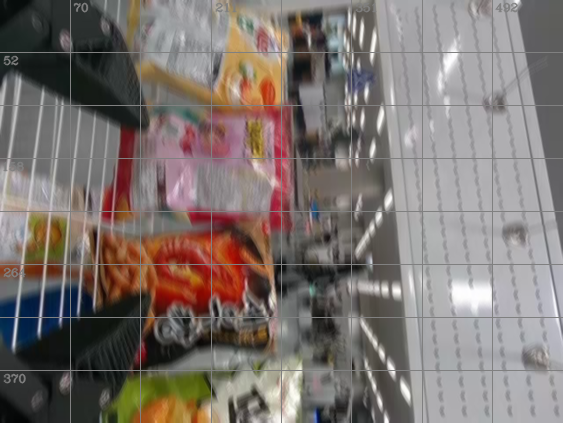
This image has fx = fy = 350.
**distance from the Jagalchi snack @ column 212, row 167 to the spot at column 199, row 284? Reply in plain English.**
About 0.142 meters.

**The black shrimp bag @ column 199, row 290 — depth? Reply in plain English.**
The black shrimp bag @ column 199, row 290 sits about 0.388 meters away.

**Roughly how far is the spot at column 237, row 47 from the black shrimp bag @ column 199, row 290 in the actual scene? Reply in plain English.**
Estimated: 0.325 meters.

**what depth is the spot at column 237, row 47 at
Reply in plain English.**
0.473 meters from the camera.

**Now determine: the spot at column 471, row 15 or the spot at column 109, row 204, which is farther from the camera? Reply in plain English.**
The spot at column 471, row 15, I'd say.

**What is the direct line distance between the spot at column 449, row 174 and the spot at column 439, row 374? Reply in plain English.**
Approximately 0.246 meters.

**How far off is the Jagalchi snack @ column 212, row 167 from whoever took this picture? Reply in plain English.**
0.431 meters from the camera.

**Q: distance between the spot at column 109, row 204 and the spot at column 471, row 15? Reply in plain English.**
About 0.559 meters apart.

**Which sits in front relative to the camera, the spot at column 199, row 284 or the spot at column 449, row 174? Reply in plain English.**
The spot at column 199, row 284 is closest.

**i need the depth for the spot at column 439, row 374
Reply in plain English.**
It's 0.407 meters away.

